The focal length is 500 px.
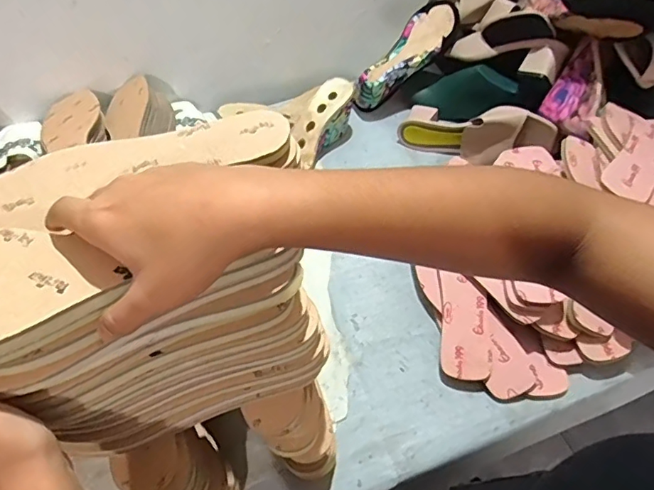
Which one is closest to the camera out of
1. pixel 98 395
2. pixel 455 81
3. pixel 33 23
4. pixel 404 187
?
pixel 404 187

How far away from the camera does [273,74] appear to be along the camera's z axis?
36.60 inches

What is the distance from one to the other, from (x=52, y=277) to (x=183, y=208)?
0.097 meters

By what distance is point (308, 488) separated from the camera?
0.546 meters

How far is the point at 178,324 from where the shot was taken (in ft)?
1.012

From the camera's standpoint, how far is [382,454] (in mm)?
562

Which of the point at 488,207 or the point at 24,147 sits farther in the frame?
the point at 24,147

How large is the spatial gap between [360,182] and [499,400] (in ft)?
1.433

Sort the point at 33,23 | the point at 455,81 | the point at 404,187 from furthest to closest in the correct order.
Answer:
the point at 455,81 > the point at 33,23 > the point at 404,187

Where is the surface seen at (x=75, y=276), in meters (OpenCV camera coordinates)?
(-0.137, 0.017, 0.271)

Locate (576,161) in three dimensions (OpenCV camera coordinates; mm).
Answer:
(327, -110, 672)

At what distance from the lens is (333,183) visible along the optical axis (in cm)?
25.0

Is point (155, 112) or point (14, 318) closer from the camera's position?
point (14, 318)

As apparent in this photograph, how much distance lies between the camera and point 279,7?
837 millimetres

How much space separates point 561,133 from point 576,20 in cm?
15.5

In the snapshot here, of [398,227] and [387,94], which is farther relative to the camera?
[387,94]

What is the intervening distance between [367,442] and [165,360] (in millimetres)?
326

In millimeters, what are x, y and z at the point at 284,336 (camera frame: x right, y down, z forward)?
(-30, 64, 352)

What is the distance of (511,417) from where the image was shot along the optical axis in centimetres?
58.0

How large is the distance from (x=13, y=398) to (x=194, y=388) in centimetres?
11.4

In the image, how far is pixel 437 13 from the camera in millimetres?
864

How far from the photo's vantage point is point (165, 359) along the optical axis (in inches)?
12.68

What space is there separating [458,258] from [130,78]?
0.728 metres
